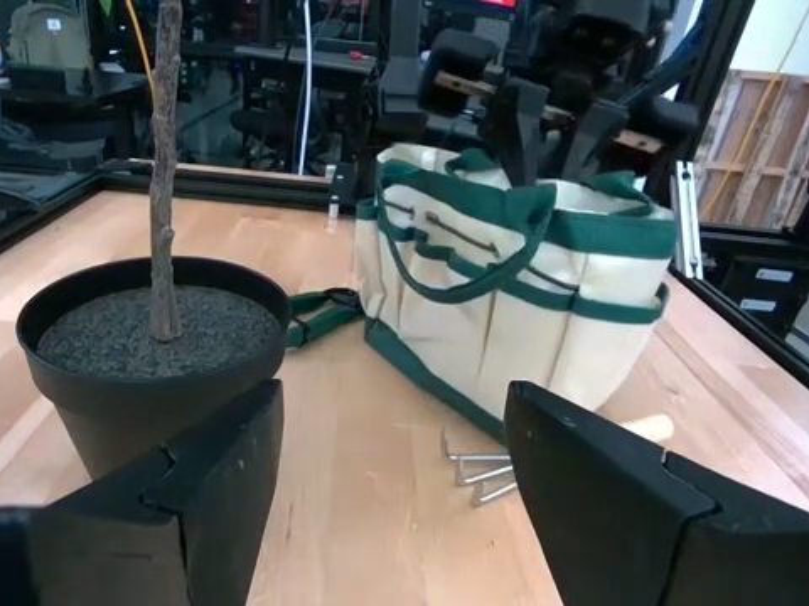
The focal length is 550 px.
Prompt: Compute the displacement from the fingertips to the black pot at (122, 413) in the end-effector frame.
[A] 0.099 m to the right, 0.059 m down, 0.094 m forward
[B] 0.099 m to the right, 0.059 m up, 0.094 m forward
[C] 0.099 m to the left, 0.059 m down, 0.094 m forward
[D] 0.099 m to the left, 0.059 m up, 0.094 m forward
Response: C

Prompt: how far left-right is the bag at (499, 329) relative to the hand
[A] 0.074 m to the right
[B] 0.074 m to the left
Response: A

Prompt: Distance of the bag at (499, 329) from the lens?
[A] 0.083 m
[B] 0.156 m
[C] 0.295 m
Response: C

